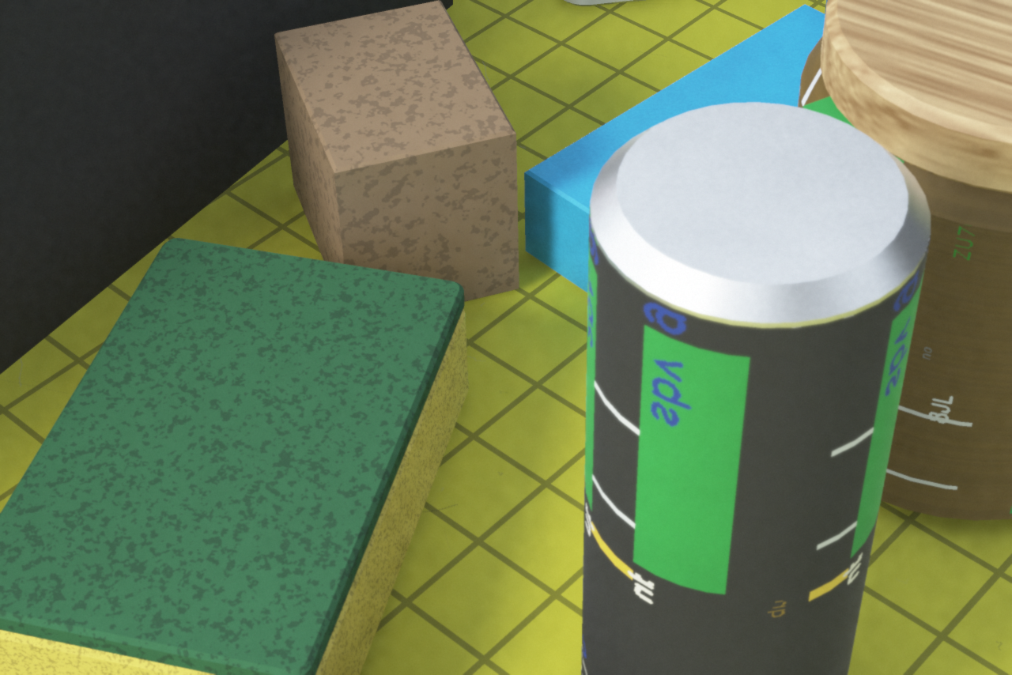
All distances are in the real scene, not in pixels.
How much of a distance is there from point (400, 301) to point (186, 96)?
0.097m

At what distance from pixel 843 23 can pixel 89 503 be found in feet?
0.591

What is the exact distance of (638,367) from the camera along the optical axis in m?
0.279

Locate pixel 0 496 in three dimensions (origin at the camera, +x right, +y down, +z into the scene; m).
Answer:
(-0.117, 0.037, 0.414)

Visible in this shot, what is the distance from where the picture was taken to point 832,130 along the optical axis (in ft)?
0.945

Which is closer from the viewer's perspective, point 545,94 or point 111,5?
point 111,5

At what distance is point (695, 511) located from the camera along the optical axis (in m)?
0.293

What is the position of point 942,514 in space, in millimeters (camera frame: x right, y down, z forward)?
(96, 39, 395)

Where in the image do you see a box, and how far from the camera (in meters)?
(402, 148), 0.422 meters

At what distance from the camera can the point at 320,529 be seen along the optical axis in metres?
0.359

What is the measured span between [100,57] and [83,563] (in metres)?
0.136

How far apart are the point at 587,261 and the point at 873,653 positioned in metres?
0.128

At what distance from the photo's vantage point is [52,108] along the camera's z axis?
0.423 m

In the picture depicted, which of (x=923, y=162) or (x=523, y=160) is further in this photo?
(x=523, y=160)

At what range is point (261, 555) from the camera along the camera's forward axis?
1.163 ft

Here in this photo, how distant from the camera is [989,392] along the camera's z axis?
0.368m

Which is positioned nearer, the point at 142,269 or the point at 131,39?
the point at 131,39

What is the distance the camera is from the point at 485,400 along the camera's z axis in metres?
0.433
